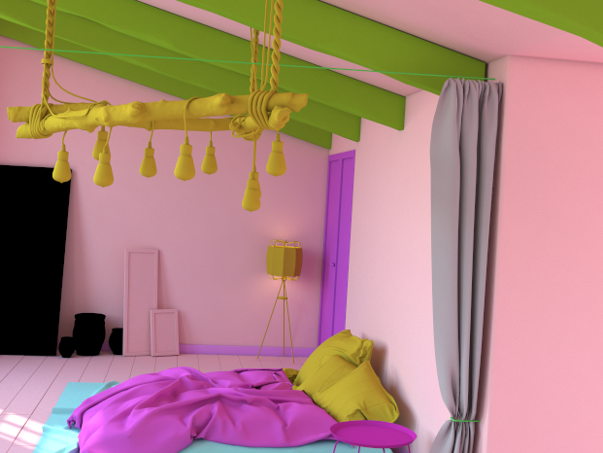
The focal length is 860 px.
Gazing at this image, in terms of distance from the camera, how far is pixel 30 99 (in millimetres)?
10423

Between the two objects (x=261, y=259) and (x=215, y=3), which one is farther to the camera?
(x=261, y=259)

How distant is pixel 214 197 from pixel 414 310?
15.2 feet

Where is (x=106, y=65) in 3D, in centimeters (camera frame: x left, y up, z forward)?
(236, 194, 1040)

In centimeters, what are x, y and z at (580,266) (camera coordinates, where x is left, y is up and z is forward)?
(-166, -24, 510)

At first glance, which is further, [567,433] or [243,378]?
[243,378]

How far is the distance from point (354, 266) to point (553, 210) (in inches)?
162

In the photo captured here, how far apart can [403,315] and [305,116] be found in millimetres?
2855

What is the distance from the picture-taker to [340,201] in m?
10.1

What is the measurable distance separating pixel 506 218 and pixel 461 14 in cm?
124

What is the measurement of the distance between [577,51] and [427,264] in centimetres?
218

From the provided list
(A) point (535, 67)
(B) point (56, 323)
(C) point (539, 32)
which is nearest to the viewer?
(C) point (539, 32)

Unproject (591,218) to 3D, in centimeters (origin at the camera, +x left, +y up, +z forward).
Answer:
(-173, 5, 510)

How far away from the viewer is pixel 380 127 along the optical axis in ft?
26.9

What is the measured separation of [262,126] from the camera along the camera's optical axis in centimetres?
414

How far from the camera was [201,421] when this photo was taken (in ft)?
21.0

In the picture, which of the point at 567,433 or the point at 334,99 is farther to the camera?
the point at 334,99

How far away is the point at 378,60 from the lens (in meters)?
5.21

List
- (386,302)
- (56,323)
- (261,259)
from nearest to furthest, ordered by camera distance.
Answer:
(386,302)
(56,323)
(261,259)

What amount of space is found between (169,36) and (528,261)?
11.7 feet

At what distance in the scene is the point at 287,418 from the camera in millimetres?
6613

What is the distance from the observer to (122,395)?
7.01 meters

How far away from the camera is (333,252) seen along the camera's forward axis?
10.4 m
